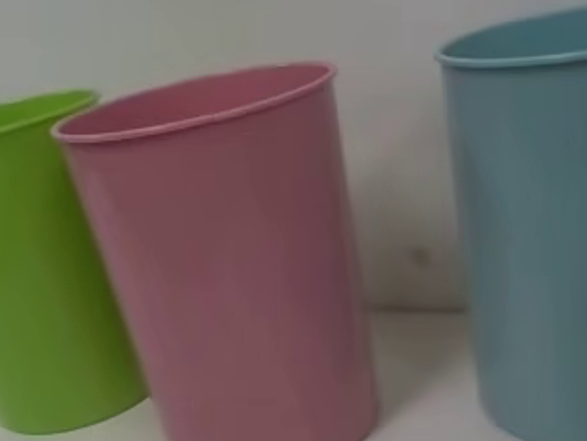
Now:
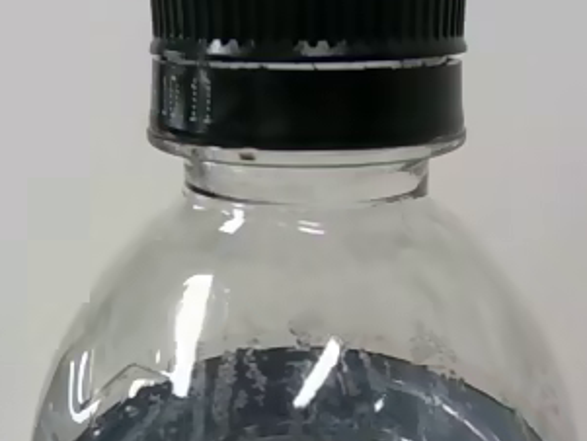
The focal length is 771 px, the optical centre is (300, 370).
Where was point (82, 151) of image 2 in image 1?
out of view
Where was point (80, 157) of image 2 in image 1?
out of view
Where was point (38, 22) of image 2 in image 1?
out of view
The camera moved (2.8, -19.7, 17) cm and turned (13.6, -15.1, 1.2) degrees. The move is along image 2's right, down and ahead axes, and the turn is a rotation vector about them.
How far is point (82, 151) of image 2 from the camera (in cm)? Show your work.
In image 1: out of view, so can't triangulate
Depth by eye: about 51.9 cm
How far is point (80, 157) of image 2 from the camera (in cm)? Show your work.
In image 1: out of view, so can't triangulate
Depth by eye: about 52.2 cm
